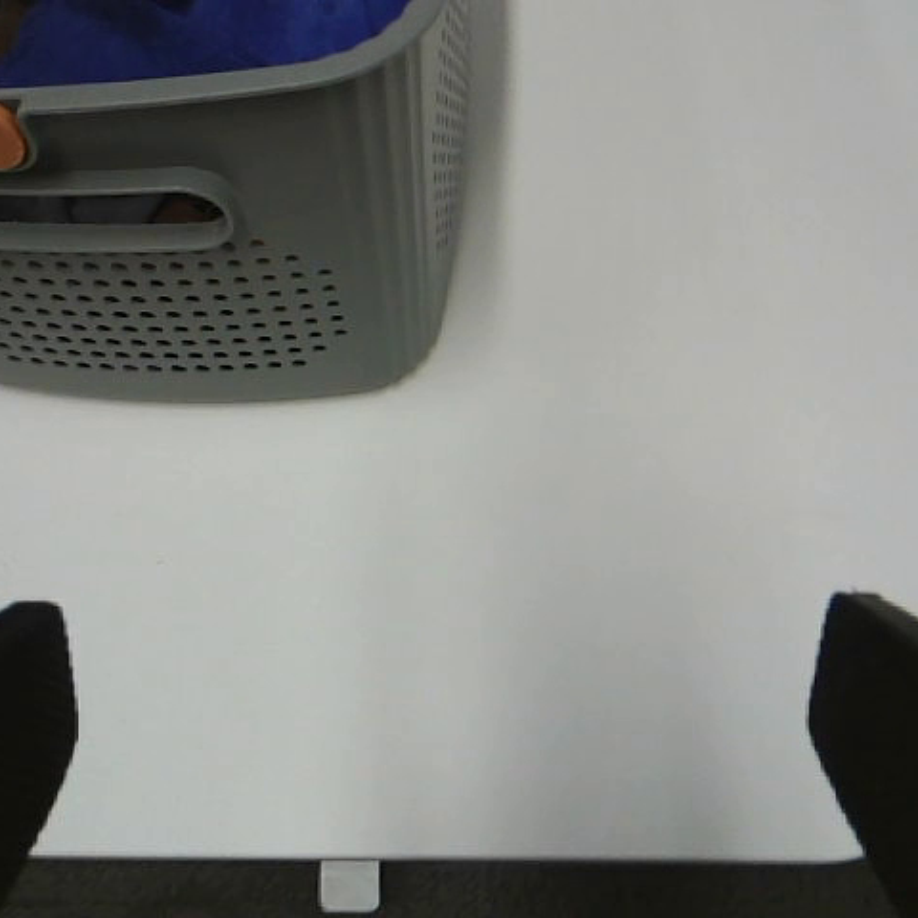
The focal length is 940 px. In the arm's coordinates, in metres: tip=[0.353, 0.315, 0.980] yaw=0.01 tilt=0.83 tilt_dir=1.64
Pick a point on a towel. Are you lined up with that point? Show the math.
Towel: at (201, 35)
Spot straight below the gripper: (471, 814)
Gap right in the image ≈ -0.126 m
Gap up in the image ≈ 0.340 m
Image right, in the arm's axes = (cos(yaw), sin(yaw)) = (cos(0.01), sin(0.01)) = (1.000, 0.010)
Image up, in the arm's axes = (-sin(yaw), cos(yaw)) = (-0.010, 1.000)
Move = gap right * image right + gap up * image up = -0.126 * (1.000, 0.010) + 0.340 * (-0.010, 1.000) = (-0.129, 0.339) m
Target = tip + move = (0.353, 0.315) + (-0.129, 0.339) = (0.224, 0.654) m
Distance to move = sqrt((-0.129)^2 + 0.339^2) = 0.363 m
Lined up (within 0.02 m)? 0.363 >= 0.02, so no
